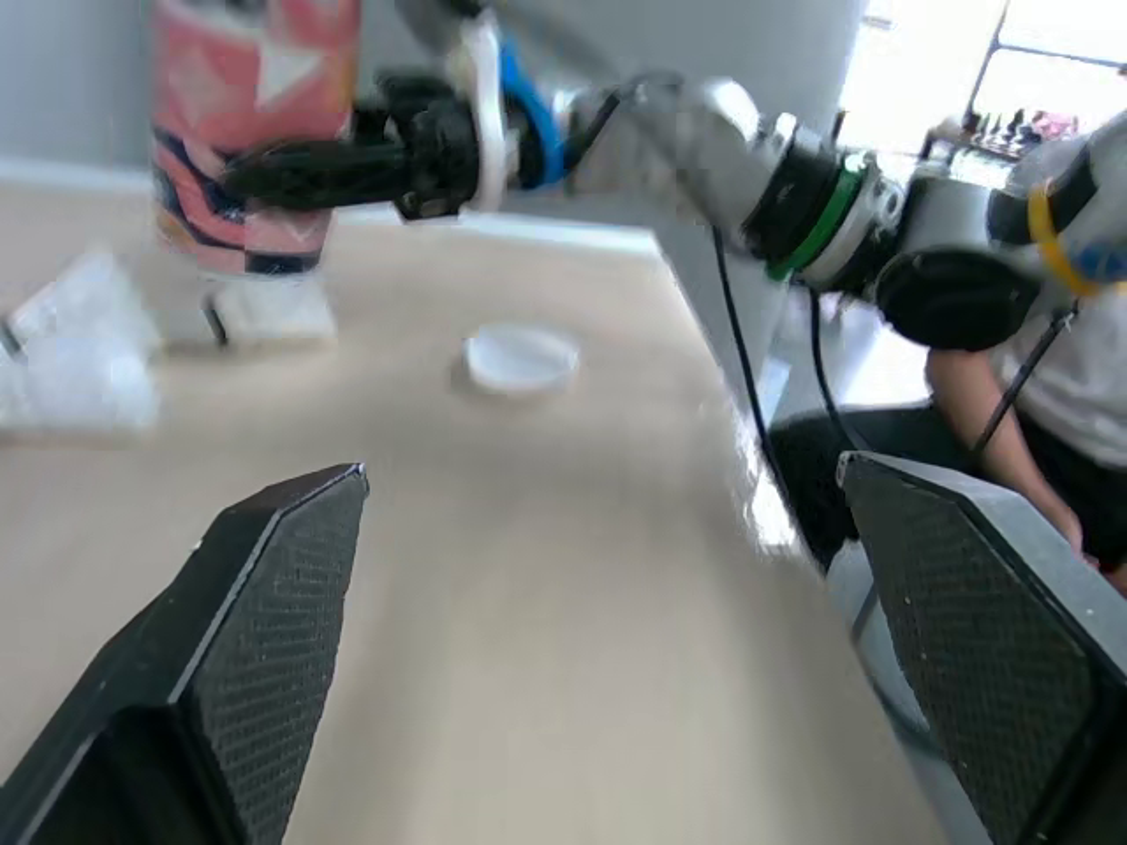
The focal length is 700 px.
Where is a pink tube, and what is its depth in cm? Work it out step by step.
Location: (252, 71)
Edge pixels: (156, 136), (330, 138)
Size in the image = √((330 - 156)² + (138 - 136)²) = 174 px
True size ≈ 7.4 cm
Depth = focal length · true size / size in the image = 700 · 7.4 / 174 = 29.8 cm
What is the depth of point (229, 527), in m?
0.073
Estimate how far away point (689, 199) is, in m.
0.362
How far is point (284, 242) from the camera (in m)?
0.331
